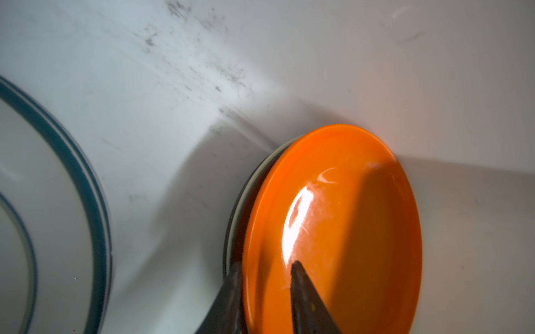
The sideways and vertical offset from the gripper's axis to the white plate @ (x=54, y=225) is 9 cm to the left and 3 cm up.
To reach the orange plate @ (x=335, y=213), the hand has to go right.
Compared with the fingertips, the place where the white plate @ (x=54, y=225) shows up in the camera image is higher.
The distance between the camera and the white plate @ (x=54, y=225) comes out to 8 cm.
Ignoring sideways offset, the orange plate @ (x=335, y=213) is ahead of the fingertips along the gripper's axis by 4 cm.
